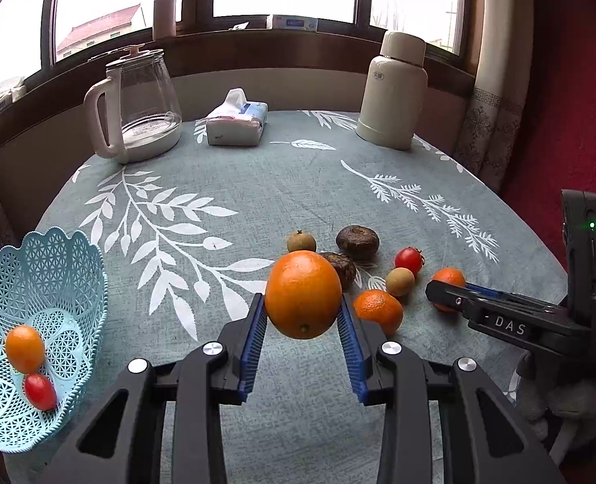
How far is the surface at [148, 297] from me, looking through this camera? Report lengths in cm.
19.2
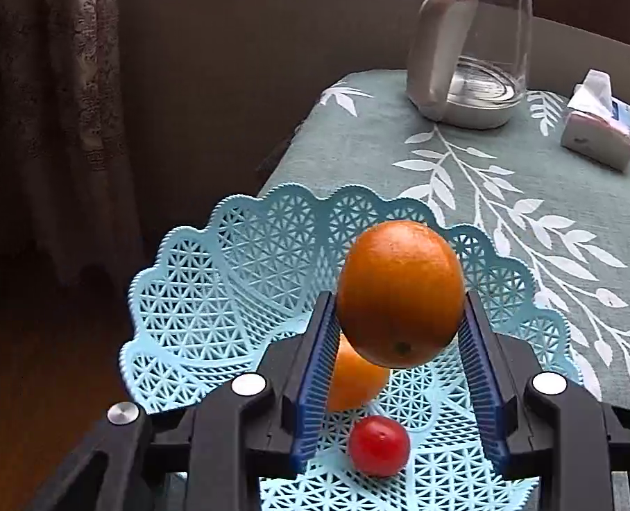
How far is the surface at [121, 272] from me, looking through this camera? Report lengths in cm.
107.3
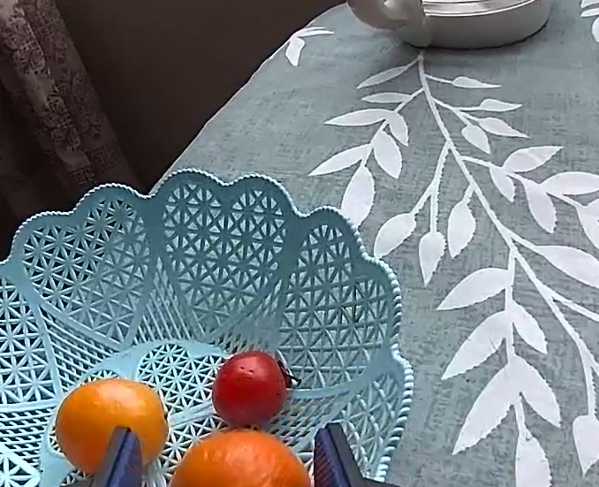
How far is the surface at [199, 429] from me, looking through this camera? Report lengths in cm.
20.9
